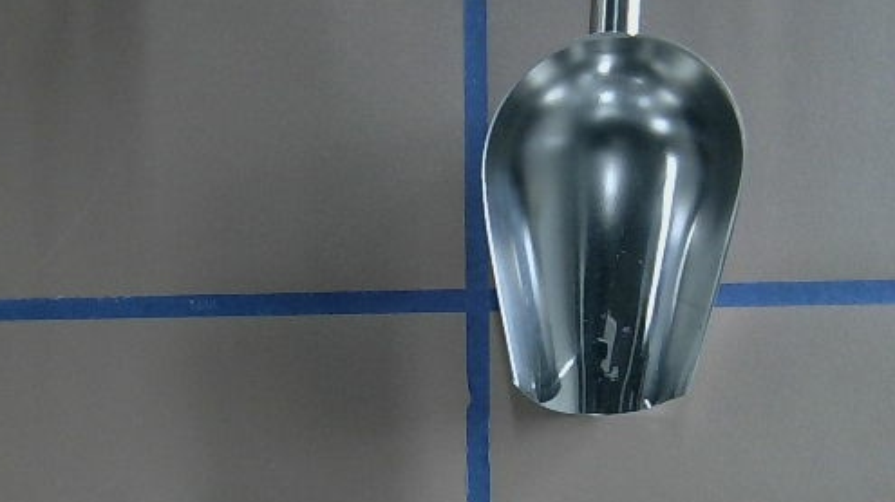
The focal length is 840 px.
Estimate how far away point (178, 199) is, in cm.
37.5
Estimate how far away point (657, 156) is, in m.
0.315
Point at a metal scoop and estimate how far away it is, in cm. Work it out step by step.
Pixel: (613, 223)
Edges: (481, 168), (742, 168)
Span in pixels = 742 − 481 = 261 px
True span ≈ 9.6 cm
Depth = focal length × true span ÷ span in pixels = 840 × 9.6 ÷ 261 = 30.9 cm
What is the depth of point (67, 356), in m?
0.380
